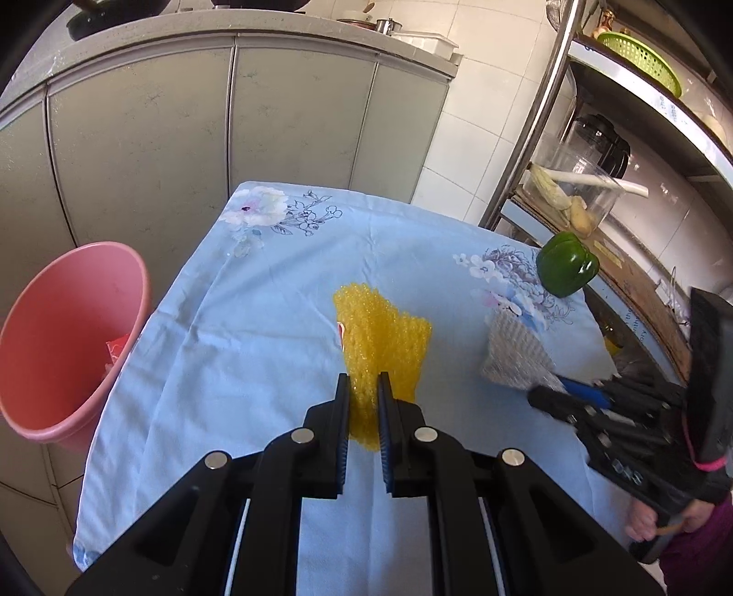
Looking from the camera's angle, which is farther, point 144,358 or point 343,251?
point 343,251

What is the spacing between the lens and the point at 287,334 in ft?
0.673

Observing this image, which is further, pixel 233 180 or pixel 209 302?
pixel 233 180

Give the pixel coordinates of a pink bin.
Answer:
(63, 339)

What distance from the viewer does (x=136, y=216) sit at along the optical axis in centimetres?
43.4

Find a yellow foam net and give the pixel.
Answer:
(382,339)

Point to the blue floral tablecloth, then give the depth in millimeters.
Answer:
[256, 330], 200 millimeters

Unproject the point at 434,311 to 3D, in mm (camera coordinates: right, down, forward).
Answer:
(64, 0, 258)

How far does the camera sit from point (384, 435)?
0.083 metres

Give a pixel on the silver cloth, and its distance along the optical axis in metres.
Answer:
(513, 353), 0.184 metres

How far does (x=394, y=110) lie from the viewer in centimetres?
71.5

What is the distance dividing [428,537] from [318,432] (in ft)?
0.392

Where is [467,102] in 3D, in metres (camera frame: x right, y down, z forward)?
(0.362, -0.732, 0.750)

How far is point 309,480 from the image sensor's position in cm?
6.5

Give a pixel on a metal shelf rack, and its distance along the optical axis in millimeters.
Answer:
(537,113), 354 millimeters

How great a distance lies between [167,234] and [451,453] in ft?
2.302

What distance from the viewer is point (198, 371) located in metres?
0.165

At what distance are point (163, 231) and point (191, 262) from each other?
44.6cm

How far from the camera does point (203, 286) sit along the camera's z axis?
209 mm

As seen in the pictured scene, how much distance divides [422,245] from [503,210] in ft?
1.026

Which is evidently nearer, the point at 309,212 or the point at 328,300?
the point at 328,300

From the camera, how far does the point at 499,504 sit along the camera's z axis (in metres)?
0.057
